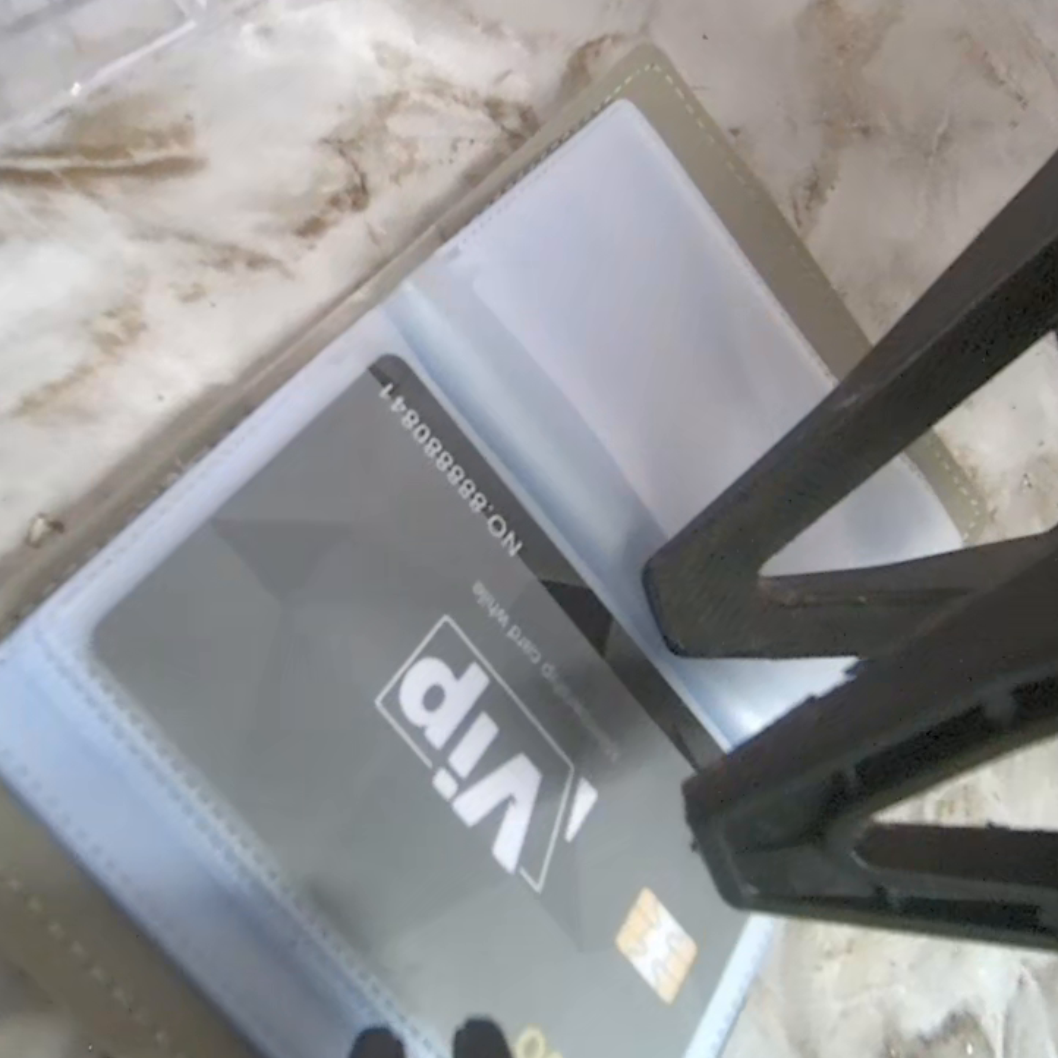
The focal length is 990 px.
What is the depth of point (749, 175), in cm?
19.3
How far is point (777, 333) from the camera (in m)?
0.182
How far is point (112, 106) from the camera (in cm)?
12.9
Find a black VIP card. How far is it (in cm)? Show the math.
Position in the image: (372, 657)
Opposite edges: (236, 494), (692, 1030)
Span in the image = √((692 − 236)² + (1030 − 494)²) = 704 px
Physical span ≈ 8.8 cm
Distance from the camera = focal length × physical span ÷ span in the image = 990 × 8.8 ÷ 704 = 12.4 cm
